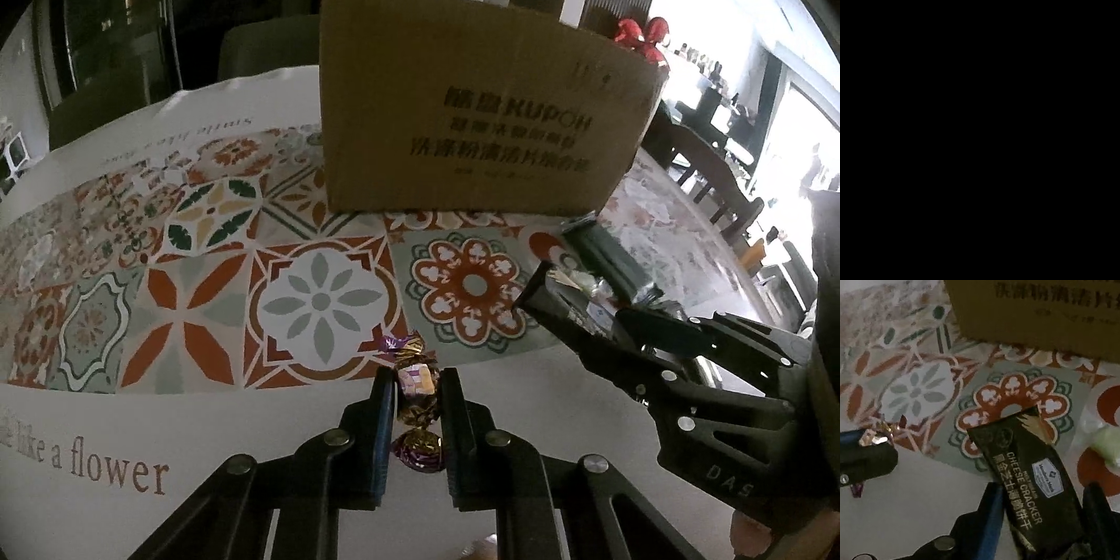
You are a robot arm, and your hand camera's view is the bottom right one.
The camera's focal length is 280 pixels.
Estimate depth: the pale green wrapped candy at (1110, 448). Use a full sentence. From the lens, the pale green wrapped candy at (1110, 448) is about 137 mm away.
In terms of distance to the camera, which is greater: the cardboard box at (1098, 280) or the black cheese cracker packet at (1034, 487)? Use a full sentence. Of the cardboard box at (1098, 280) and the black cheese cracker packet at (1034, 487), the more remote from the camera is the cardboard box.
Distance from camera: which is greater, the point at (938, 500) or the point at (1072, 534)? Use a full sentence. Given the point at (938, 500) and the point at (1072, 534), the farther one from the lens is the point at (938, 500).
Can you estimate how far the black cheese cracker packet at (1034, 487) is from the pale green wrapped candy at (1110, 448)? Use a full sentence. Measured in 3D, the distance from the pale green wrapped candy at (1110, 448) to the black cheese cracker packet at (1034, 487) is 52 mm.
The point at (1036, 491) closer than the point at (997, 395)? yes
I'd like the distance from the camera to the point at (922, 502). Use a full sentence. From the look of it, the point at (922, 502) is 165 mm from the camera.
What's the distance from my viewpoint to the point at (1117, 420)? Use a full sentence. The point at (1117, 420) lies at roughly 159 mm from the camera.
